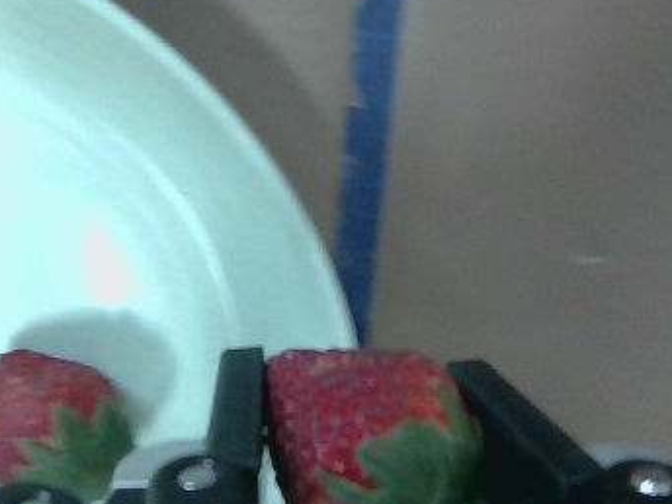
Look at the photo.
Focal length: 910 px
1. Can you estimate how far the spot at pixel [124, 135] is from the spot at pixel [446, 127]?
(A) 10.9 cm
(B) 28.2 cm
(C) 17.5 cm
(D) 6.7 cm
D
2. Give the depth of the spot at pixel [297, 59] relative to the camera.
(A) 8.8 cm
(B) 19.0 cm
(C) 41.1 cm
B
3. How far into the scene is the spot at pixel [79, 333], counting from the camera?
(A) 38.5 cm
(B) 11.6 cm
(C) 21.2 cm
C
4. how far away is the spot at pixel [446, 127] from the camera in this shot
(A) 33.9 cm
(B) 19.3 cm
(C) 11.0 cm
B
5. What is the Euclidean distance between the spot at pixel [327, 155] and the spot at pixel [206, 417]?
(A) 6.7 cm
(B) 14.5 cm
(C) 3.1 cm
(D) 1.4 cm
A
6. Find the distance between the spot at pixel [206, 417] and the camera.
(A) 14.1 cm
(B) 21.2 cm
B
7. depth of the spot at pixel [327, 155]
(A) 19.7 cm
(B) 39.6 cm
A
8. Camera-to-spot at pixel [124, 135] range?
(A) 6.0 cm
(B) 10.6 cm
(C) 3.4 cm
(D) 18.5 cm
D
